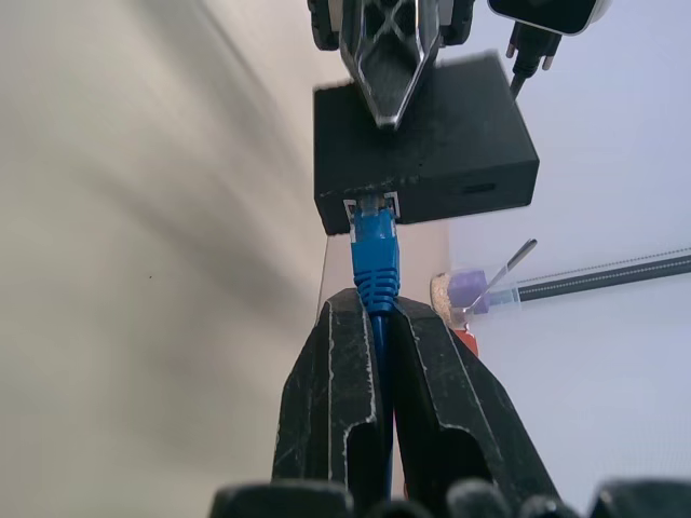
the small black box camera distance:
12cm
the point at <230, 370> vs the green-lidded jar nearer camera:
green-lidded jar not visible
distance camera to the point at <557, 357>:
71cm
